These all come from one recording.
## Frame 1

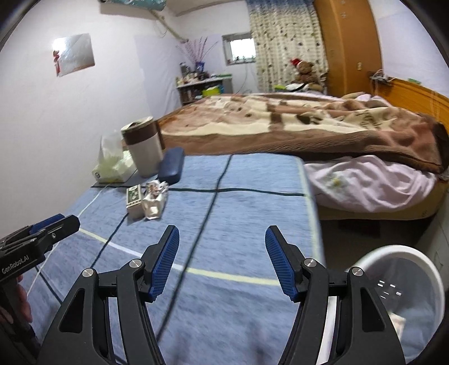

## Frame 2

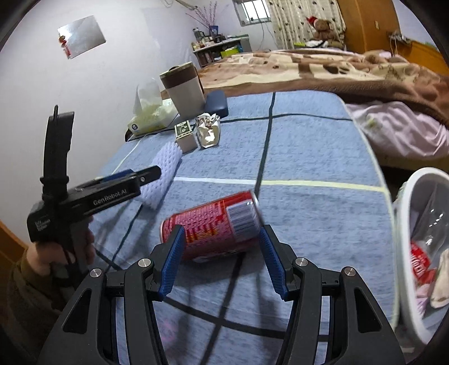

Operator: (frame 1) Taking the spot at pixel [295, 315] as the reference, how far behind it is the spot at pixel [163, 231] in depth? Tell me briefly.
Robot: 12.5 cm farther.
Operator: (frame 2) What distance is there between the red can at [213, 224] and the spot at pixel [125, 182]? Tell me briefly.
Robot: Roughly 8.6 cm in a straight line.
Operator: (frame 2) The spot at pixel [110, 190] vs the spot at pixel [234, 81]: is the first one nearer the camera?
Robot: Yes.
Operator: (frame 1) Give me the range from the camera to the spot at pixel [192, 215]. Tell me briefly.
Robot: 27.0 cm, roughly.
